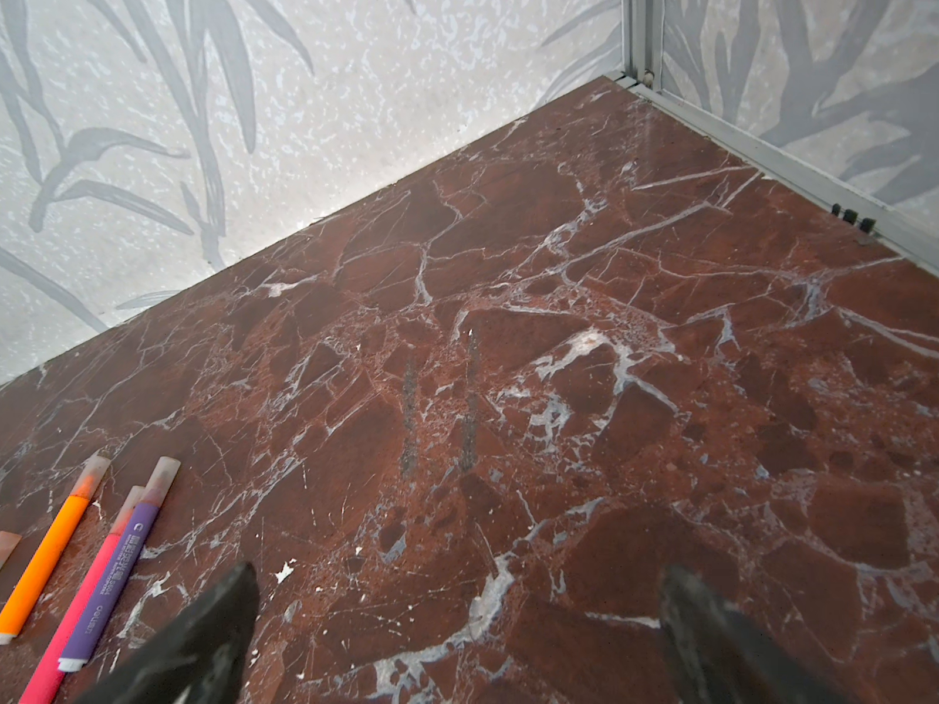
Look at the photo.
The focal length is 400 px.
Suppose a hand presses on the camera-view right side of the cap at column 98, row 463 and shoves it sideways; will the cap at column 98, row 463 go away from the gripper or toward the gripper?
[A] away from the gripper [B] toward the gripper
[A]
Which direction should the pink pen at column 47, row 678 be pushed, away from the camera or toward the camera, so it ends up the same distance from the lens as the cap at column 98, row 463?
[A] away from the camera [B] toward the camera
[A]
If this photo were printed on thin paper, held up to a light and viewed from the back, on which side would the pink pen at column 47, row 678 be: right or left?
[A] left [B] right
[B]
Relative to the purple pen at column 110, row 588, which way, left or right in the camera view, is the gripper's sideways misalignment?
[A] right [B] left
[A]
